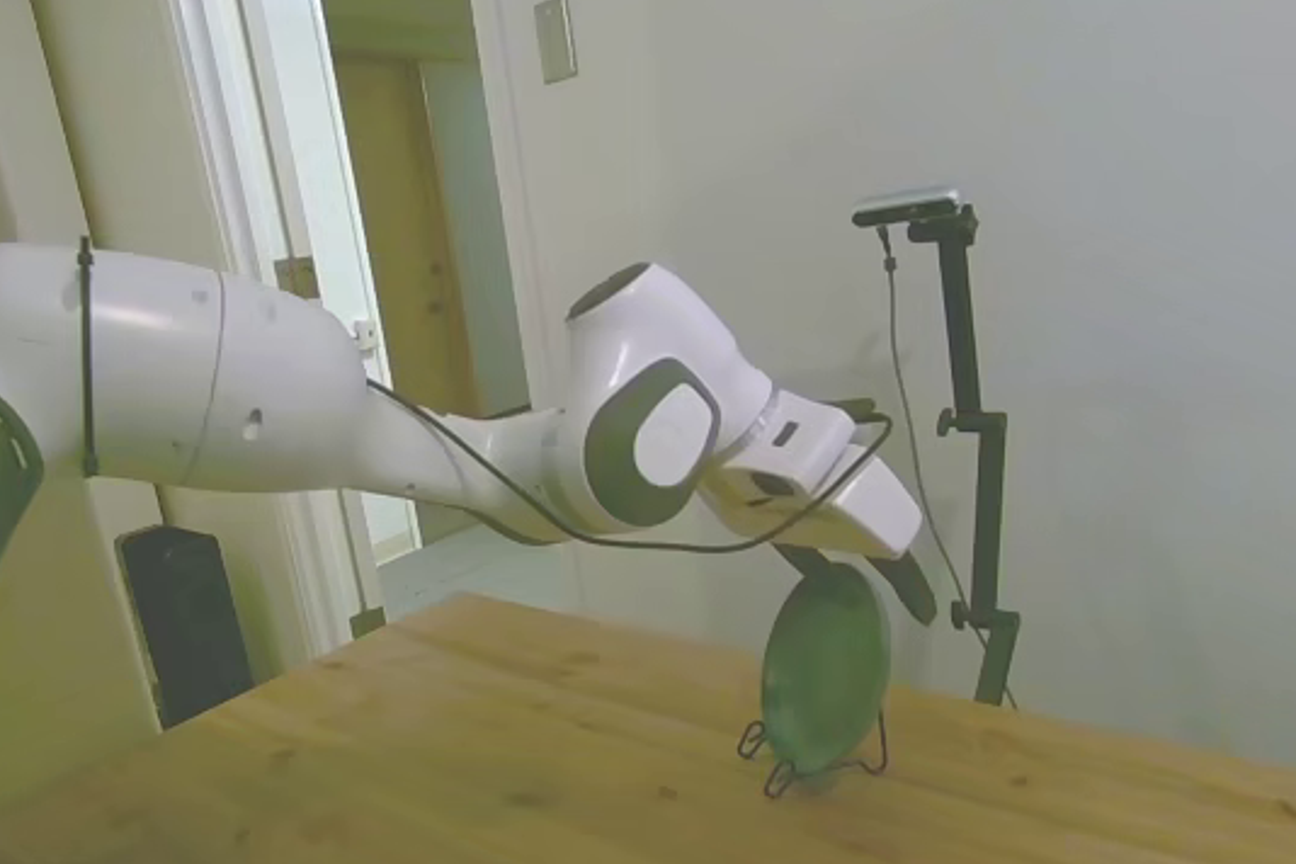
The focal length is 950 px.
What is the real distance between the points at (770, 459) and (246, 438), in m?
0.33
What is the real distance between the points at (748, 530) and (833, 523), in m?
0.12
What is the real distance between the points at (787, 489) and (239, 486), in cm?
33.8
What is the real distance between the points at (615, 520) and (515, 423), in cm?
12.4
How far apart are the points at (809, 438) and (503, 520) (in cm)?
21.8
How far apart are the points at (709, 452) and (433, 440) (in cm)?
18.1
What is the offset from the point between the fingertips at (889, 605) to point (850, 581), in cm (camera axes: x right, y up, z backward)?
-2.3, 1.6, -3.2
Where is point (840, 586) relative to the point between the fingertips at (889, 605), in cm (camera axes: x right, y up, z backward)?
-3.2, 1.3, -2.8
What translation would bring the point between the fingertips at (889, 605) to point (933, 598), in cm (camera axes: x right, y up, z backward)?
1.8, 1.1, 4.7
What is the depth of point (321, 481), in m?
0.50
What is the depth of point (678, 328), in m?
0.61
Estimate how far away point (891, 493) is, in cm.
62.5
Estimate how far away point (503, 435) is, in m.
0.66
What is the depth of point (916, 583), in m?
0.70
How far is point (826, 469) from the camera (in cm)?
61.4
